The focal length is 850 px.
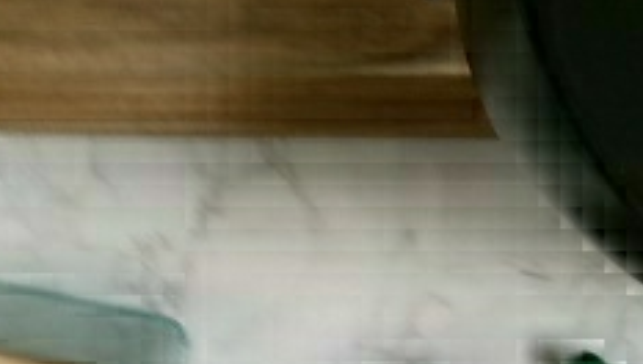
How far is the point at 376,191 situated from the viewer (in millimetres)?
362

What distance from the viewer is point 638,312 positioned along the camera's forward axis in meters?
0.365

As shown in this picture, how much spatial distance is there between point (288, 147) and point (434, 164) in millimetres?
63

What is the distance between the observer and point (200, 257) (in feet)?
1.172

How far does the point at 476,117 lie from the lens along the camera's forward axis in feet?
1.164

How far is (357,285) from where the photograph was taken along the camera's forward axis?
14.18 inches

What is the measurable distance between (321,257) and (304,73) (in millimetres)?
78

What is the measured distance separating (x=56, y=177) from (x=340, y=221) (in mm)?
121

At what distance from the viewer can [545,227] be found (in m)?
0.365

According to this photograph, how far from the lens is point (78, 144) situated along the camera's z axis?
1.170 feet

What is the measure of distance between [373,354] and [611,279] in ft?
0.344

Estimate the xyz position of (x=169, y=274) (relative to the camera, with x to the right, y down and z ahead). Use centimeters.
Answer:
(-6.3, 3.9, 35.6)

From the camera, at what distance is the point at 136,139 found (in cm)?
35.7

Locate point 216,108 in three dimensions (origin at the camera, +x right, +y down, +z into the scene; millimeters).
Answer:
(-44, -31, 354)

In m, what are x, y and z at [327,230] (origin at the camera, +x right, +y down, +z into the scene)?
(0.002, 0.020, 0.360)

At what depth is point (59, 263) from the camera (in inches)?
13.95

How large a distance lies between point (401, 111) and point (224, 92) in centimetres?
7.4

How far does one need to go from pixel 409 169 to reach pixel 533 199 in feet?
0.178
